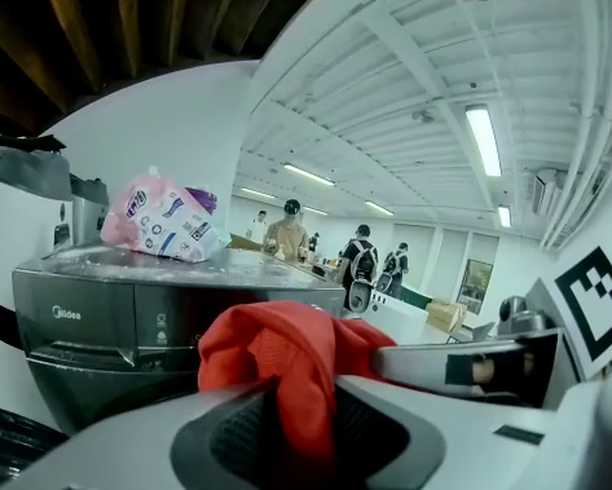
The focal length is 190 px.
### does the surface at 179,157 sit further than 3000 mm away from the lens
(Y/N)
N.

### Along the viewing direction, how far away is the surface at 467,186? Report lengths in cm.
275.1 cm.

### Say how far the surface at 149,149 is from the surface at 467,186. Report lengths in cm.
412.5 cm.

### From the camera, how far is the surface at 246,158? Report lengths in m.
3.877 m.

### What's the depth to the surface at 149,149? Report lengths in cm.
115.2 cm.

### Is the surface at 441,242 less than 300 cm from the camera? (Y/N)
N.

